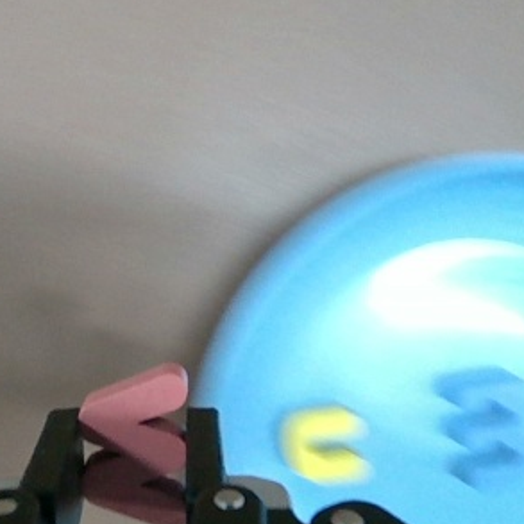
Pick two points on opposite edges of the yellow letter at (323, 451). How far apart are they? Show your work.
Physical size: about 2.5 cm
Edge pixels: (318, 409), (327, 483)
Size in the image = sqrt((327 - 318)^2 + (483 - 409)^2) = 75 px
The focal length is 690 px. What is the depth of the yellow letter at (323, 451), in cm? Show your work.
Distance = focal length * physical size / size in the image = 690 * 2.5 / 75 = 23.0 cm
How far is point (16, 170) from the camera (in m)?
0.244
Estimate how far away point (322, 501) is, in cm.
23.6
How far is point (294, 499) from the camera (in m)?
0.236
